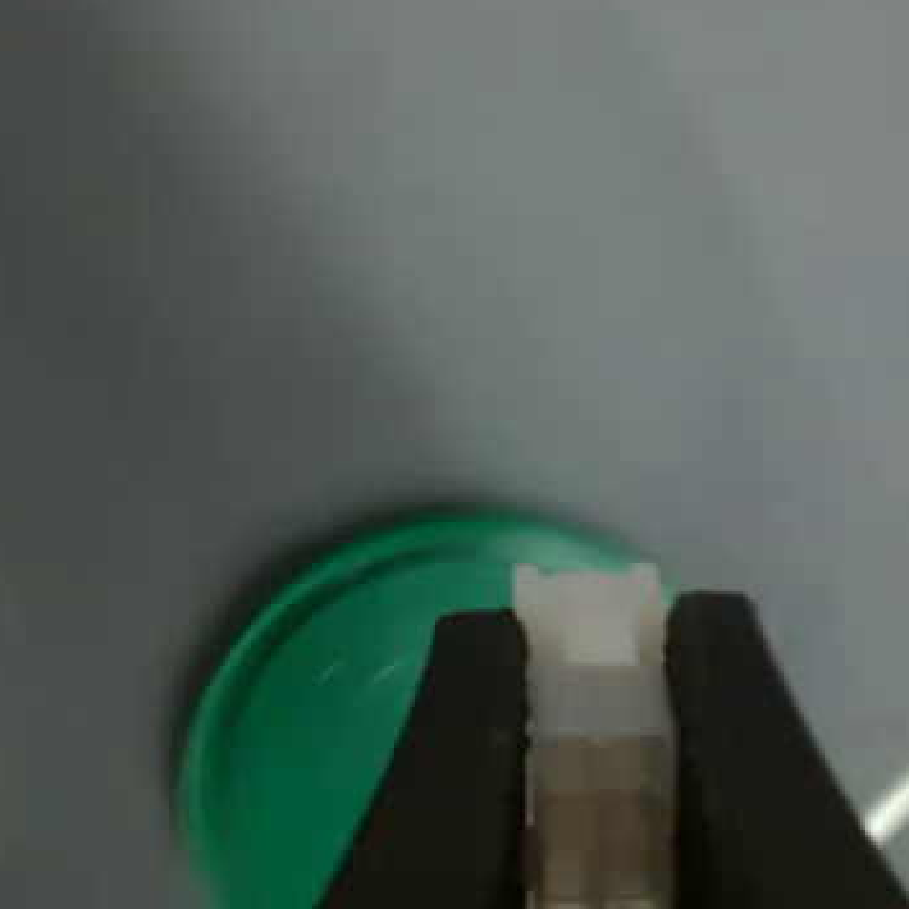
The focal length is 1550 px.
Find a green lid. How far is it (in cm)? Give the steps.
Position in the image: (326, 707)
Edges: (195, 857), (508, 518)
Size in the image = √((508 - 195)² + (857 - 518)²) = 461 px
Physical size ≈ 6.8 cm
Depth = focal length × physical size / size in the image = 1550 × 6.8 / 461 = 22.9 cm
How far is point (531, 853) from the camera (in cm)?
10.3
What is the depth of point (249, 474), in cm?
21.8
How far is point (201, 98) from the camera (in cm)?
20.6
